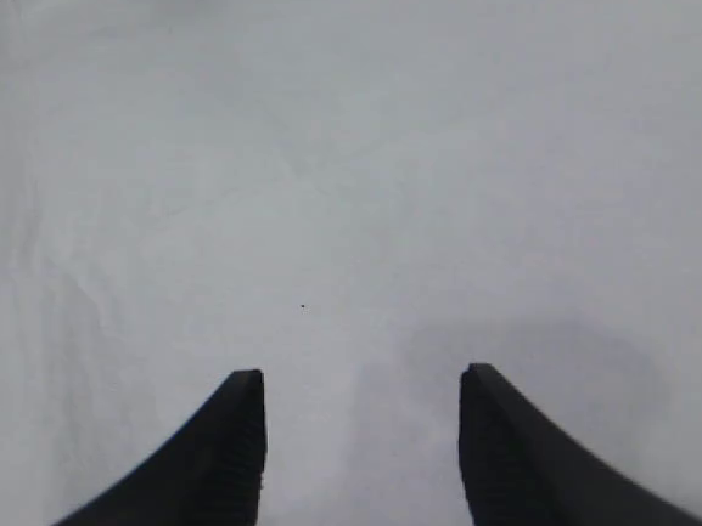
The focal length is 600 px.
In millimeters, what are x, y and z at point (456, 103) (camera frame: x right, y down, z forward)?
(52, -78, 289)

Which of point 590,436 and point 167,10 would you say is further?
point 167,10

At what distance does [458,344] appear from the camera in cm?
22.0

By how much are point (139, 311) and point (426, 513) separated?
139 mm

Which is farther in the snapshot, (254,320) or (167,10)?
(167,10)

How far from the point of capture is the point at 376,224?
0.255 metres

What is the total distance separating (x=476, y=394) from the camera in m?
0.110

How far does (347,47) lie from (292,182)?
0.326ft

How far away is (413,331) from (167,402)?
0.314ft

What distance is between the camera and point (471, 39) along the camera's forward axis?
1.031 feet

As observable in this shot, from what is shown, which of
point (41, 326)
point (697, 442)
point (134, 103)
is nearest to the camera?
point (697, 442)

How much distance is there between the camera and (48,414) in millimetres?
231

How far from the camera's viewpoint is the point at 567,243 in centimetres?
23.8

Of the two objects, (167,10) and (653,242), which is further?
(167,10)

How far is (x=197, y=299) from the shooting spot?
0.248 meters

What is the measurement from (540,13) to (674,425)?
225 mm

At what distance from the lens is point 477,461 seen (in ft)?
0.355

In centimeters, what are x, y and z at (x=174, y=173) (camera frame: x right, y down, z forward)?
(-8.7, -4.5, 29.3)

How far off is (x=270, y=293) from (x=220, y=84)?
14.6 centimetres

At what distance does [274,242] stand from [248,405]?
0.157 meters

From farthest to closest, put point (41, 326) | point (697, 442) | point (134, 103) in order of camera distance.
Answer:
point (134, 103) → point (41, 326) → point (697, 442)

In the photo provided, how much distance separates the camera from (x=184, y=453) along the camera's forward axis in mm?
84

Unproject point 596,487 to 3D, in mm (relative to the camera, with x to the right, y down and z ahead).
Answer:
(30, 27, 74)
